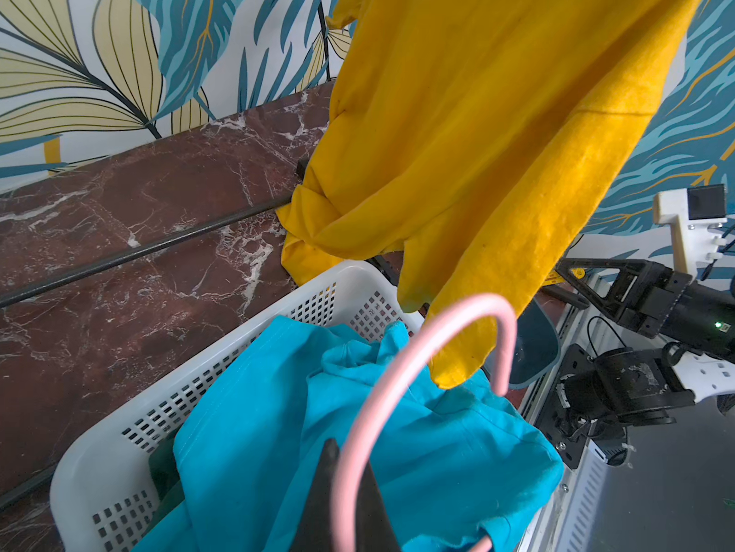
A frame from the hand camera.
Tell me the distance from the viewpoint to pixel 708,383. roughly 41.2 centimetres
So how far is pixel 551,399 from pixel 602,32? roughly 49.9 centimetres
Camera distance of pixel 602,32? roughly 14.2 centimetres
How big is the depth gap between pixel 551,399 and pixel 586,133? roughly 36.5 centimetres
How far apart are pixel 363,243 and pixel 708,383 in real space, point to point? roughly 45.2 centimetres
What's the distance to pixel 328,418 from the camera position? roughly 27.3 centimetres
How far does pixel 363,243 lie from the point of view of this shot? roughly 34.8 centimetres
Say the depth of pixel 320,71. roughly 73.2 centimetres
